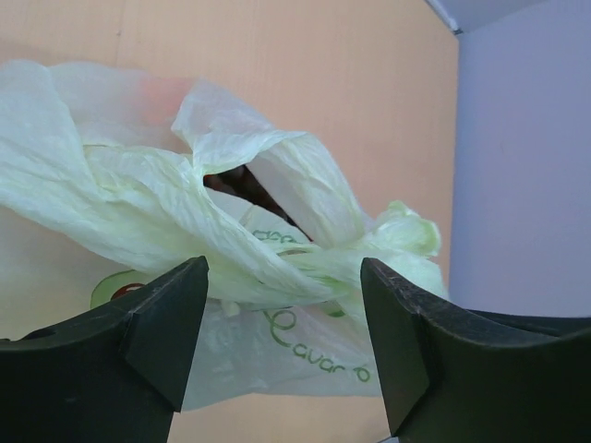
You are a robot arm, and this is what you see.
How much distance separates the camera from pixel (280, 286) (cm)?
I'd estimate 17.8 cm.
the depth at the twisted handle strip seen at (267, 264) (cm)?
About 17.0 cm from the camera.
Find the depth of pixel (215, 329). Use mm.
Depth: 218 mm.
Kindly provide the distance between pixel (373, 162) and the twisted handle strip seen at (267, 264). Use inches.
Around 14.9 in, point to point.
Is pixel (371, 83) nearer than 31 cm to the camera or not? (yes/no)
No.
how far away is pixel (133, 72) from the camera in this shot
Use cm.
Somewhere near 27.5 cm.
